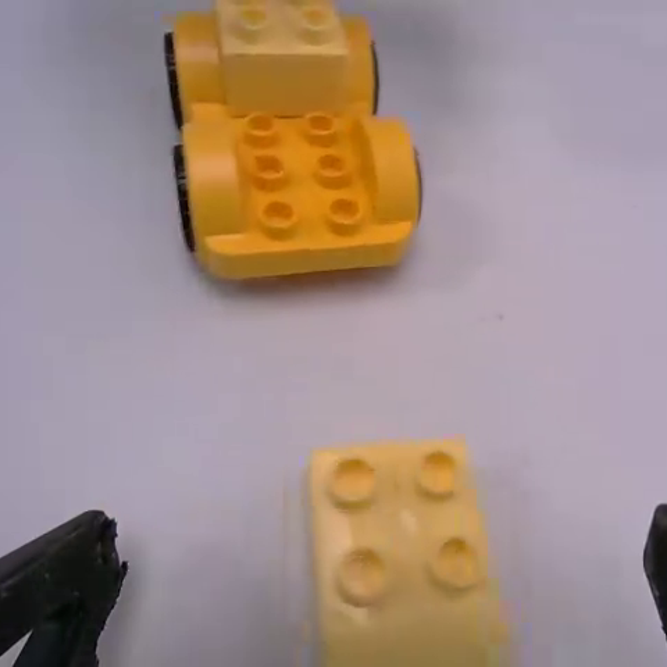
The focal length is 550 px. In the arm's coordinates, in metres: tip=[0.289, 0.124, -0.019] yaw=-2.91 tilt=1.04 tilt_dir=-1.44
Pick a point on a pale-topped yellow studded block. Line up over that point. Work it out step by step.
Pale-topped yellow studded block: at (406, 584)
Going straight down, the gripper lands at: (377, 546)
Gap right in the image ≈ 0.006 m
Gap up in the image ≈ -0.006 m
Image right, in the arm's axes = (cos(yaw), sin(yaw)) = (cos(-2.91), sin(-2.91)) = (-0.973, -0.230)
Image up, in the arm's axes = (-sin(yaw), cos(yaw)) = (0.230, -0.973)
Move = gap right * image right + gap up * image up = 0.006 * (-0.973, -0.230) + (-0.006) * (0.230, -0.973) = (-0.007, 0.004) m
Target = tip + move = (0.289, 0.124) + (-0.007, 0.004) = (0.282, 0.128) m
Length of the move = sqrt((-0.007)^2 + 0.004^2) = 0.008 m
Lined up before the move (within 0.02 m)? 0.008 < 0.02, so yes
